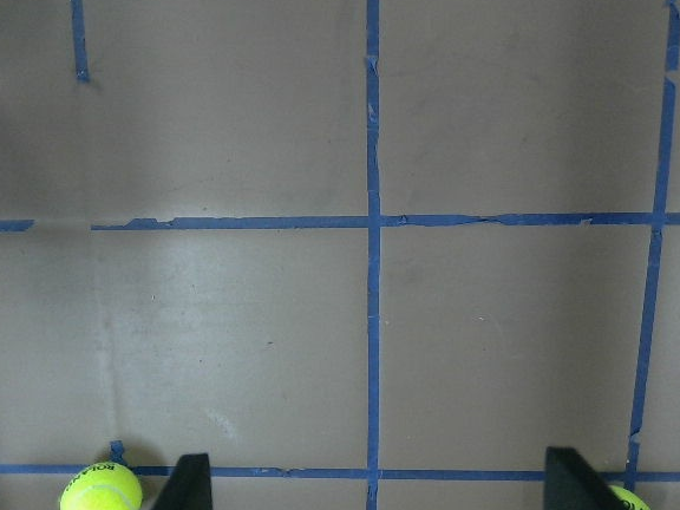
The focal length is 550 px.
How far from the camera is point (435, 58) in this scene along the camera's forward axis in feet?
1.46

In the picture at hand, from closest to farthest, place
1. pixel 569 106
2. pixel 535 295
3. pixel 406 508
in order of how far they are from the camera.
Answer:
1. pixel 569 106
2. pixel 535 295
3. pixel 406 508

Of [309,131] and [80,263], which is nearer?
[309,131]

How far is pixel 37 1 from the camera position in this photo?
44.8 cm

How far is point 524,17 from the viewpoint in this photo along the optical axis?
1.431ft

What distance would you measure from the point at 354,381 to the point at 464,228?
0.17 m

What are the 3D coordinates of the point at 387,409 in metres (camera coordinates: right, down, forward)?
(0.044, 0.142, 0.501)

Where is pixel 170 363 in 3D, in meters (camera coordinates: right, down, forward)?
(-0.156, 0.100, 0.502)

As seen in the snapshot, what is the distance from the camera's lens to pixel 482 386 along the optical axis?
1.620 ft

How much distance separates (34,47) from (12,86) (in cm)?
3.9

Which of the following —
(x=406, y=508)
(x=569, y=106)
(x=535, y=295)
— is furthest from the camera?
(x=406, y=508)

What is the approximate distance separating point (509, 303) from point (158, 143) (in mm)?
333

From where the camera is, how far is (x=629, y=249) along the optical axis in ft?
1.53

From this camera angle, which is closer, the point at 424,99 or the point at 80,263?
the point at 424,99

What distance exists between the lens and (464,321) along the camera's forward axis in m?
0.48

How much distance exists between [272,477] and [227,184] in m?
0.28

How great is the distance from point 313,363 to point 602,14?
1.233 ft

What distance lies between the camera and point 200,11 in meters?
0.45

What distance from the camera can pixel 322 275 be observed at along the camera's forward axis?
48.1cm

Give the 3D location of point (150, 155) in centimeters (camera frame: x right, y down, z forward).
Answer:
(-16.2, -8.5, 46.8)

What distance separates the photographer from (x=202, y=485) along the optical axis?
0.14m

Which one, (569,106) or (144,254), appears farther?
(144,254)

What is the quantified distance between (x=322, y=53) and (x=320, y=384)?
0.29 m
